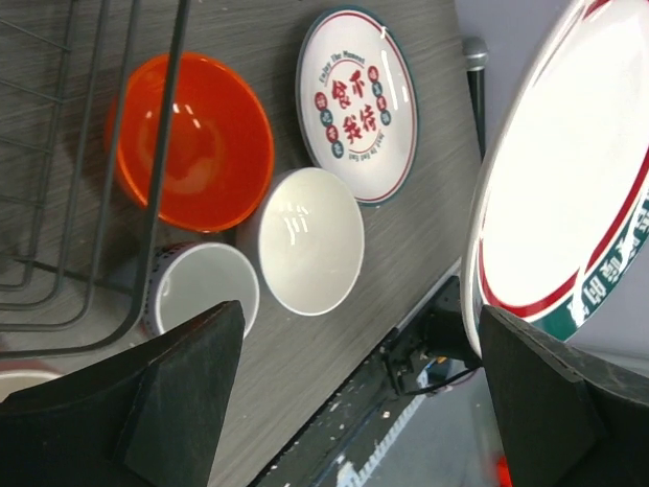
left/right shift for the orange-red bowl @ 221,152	10.2 centimetres to the left
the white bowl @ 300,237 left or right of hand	Left
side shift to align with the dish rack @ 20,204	19.6 centimetres to the left
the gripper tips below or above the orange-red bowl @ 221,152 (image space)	Below
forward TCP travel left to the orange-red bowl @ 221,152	18.3 centimetres
